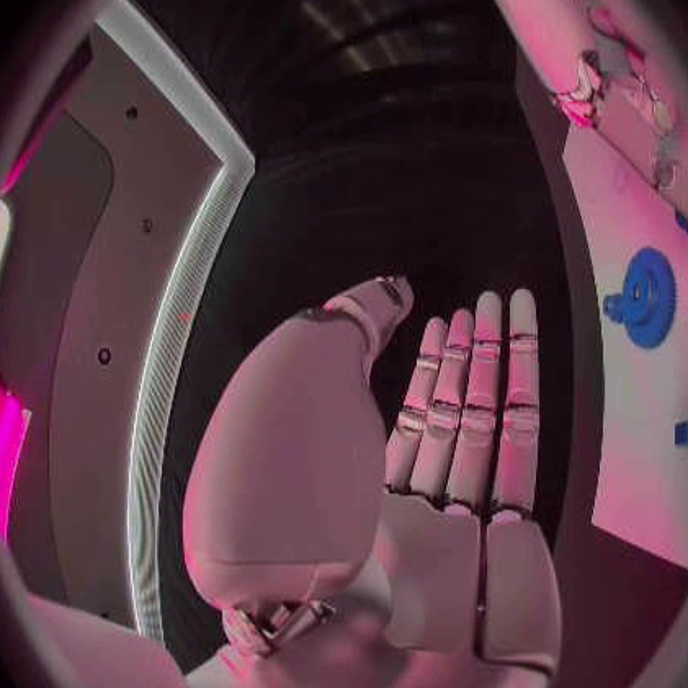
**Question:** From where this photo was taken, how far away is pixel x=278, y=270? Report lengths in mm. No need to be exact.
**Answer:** Maybe 889mm.

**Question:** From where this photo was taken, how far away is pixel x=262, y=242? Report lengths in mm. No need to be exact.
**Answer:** Maybe 1019mm.

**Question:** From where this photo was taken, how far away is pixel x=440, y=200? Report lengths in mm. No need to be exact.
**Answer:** Maybe 632mm.

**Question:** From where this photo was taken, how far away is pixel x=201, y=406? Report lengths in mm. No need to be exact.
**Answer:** Maybe 914mm.

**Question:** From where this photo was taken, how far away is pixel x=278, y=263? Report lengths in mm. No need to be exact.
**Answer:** Maybe 903mm.

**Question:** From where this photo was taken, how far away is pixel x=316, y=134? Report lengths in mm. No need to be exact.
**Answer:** Maybe 1141mm.

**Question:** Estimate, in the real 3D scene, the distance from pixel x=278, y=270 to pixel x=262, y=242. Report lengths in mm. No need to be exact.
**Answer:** The distance is about 240mm.

